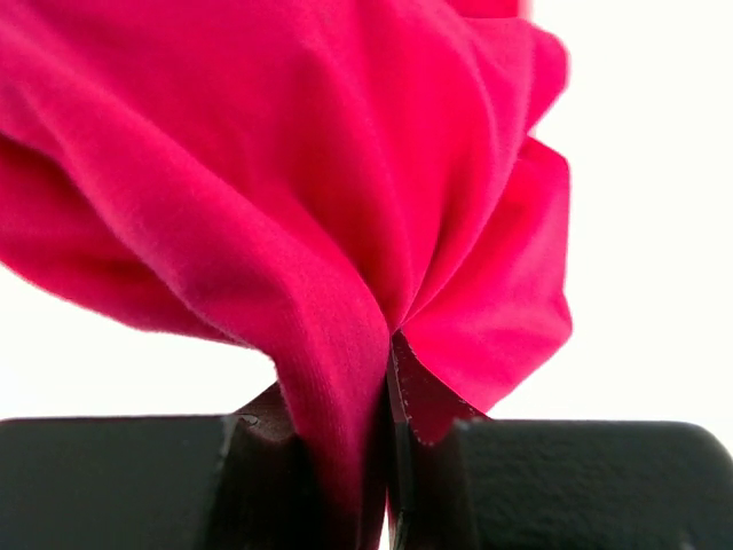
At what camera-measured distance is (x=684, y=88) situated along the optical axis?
22.0 centimetres

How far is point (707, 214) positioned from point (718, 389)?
0.355 feet

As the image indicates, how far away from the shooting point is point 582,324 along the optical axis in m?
0.267

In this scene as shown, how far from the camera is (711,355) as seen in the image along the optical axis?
26.0 cm

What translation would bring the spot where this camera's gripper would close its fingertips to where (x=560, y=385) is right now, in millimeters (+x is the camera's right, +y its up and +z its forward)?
(126, -51, 133)

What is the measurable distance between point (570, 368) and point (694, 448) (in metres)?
0.270

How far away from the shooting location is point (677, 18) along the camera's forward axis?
21.2 cm

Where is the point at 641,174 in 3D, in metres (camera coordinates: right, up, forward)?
(0.147, 0.055, 0.236)

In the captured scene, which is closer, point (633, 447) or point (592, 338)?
point (633, 447)

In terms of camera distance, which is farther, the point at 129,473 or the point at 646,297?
the point at 646,297

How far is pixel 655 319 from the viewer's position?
25.9 centimetres

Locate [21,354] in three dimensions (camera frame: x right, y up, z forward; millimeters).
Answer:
(-271, -61, 356)

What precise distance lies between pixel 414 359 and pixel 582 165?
0.603 ft

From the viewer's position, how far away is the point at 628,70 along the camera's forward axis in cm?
22.1

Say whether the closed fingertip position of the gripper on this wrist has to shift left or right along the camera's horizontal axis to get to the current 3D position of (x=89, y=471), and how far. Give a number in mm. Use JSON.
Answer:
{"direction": "left", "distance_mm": 18}

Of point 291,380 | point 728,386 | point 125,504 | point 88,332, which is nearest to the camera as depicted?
point 125,504

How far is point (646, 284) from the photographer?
0.833 feet

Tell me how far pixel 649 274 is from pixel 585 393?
0.274ft

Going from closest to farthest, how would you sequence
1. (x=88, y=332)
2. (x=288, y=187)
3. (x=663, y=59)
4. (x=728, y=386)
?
(x=288, y=187) → (x=663, y=59) → (x=728, y=386) → (x=88, y=332)

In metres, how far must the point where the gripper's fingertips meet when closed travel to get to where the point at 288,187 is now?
0.059

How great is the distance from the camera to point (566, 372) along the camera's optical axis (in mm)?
279

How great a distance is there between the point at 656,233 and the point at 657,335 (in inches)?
2.44

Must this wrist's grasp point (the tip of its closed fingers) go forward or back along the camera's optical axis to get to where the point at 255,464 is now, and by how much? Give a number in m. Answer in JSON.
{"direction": "back", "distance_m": 0.111}

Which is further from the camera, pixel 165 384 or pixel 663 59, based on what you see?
pixel 165 384

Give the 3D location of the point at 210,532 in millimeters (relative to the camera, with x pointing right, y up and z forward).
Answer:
(-10, -17, 29)

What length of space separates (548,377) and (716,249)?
0.116 m

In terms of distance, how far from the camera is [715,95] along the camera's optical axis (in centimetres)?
22.0
